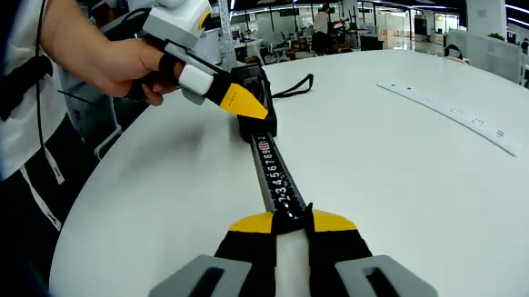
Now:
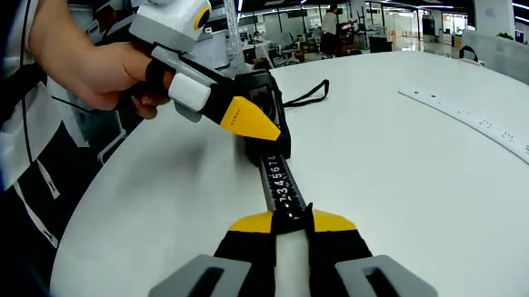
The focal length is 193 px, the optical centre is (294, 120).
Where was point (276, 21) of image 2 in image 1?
[268, 19]
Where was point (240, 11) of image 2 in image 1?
[232, 9]
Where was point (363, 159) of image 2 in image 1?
[339, 137]
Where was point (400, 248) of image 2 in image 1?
[367, 204]
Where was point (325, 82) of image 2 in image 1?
[310, 76]
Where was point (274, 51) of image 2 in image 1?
[266, 49]
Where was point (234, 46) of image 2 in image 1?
[227, 44]
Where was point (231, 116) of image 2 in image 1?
[229, 99]
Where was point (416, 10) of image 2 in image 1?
[409, 10]
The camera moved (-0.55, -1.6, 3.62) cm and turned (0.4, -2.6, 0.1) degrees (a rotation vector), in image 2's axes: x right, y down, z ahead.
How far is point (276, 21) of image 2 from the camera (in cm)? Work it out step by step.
Same point in image 1: (268, 19)
Lens distortion: too large to triangulate
Depth ≈ 535.8 cm
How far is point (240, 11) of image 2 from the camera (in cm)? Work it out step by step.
Same point in image 1: (232, 9)
Lens distortion: too large to triangulate
Depth ≈ 526.3 cm
